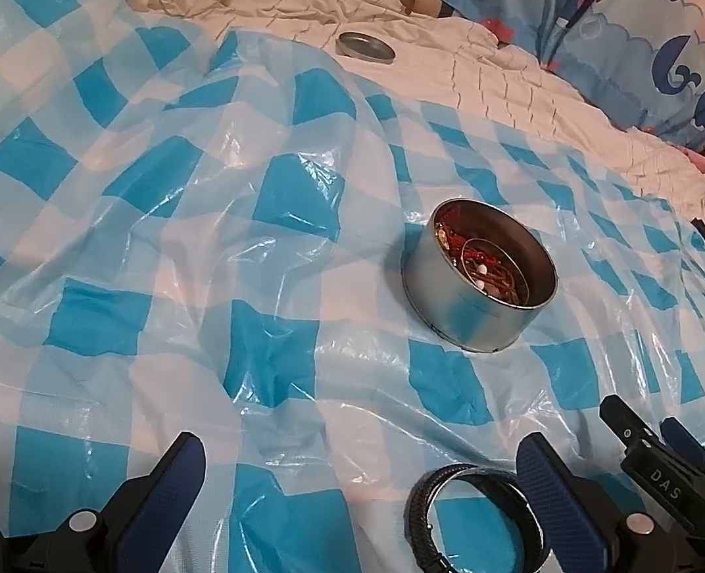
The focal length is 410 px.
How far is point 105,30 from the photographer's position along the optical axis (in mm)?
259

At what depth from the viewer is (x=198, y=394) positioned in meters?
0.165

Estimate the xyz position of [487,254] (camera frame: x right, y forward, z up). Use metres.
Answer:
(0.098, 0.285, 0.024)

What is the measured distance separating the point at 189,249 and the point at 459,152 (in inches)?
12.38

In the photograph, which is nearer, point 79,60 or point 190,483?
point 190,483

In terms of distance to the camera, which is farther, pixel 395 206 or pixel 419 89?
pixel 419 89

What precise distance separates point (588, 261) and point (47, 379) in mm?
414

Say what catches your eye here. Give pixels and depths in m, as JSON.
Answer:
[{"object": "blue checked plastic sheet", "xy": [98, 293], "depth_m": 0.196}]

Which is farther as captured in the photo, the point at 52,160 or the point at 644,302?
the point at 644,302

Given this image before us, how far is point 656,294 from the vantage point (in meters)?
0.366

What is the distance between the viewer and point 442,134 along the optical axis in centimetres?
45.5

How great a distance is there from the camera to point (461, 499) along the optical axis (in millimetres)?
181

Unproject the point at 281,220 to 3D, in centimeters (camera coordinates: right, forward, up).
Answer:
(-4.3, 24.0, 4.0)

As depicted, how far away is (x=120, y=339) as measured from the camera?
18.2 cm

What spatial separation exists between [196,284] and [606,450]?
286mm

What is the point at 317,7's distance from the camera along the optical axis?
661 millimetres

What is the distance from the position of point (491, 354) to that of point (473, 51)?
75.7 centimetres

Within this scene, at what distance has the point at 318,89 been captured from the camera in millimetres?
302
